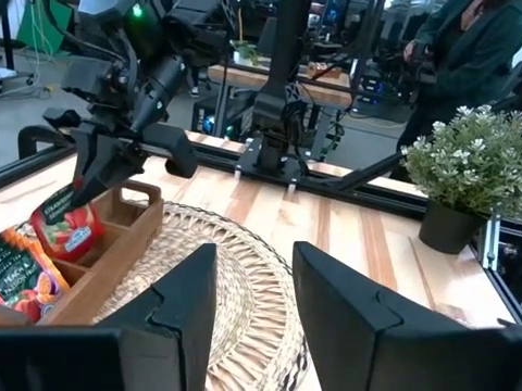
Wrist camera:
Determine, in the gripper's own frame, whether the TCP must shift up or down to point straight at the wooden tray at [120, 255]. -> down
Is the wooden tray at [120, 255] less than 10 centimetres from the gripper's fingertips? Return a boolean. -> false
